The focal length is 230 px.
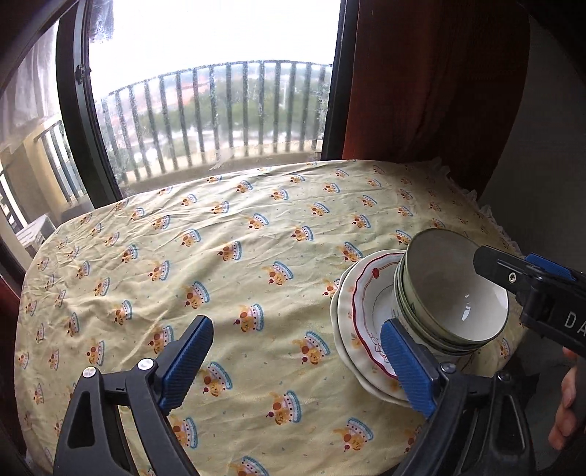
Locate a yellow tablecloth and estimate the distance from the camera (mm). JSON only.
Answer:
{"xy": [227, 264], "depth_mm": 316}

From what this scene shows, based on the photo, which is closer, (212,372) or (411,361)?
(411,361)

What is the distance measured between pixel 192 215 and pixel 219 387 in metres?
0.30

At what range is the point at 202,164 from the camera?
24.53 inches

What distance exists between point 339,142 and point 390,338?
0.71 m

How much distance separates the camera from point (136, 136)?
46.3 cm

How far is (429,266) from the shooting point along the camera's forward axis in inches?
7.56

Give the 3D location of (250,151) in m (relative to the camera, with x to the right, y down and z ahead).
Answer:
(-0.142, -0.330, 0.649)

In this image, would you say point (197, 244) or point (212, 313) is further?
point (197, 244)

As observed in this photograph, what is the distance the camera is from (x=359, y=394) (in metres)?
0.21

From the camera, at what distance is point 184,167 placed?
60.7cm

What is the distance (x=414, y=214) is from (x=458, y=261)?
0.27 metres

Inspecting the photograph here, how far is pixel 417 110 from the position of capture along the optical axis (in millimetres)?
424

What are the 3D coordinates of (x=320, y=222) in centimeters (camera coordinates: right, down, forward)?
(4.4, -5.8, 38.9)

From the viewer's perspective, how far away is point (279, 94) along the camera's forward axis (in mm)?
534

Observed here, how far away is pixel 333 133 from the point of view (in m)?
0.64

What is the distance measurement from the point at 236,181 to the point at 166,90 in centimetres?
36.4

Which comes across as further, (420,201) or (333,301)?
(420,201)
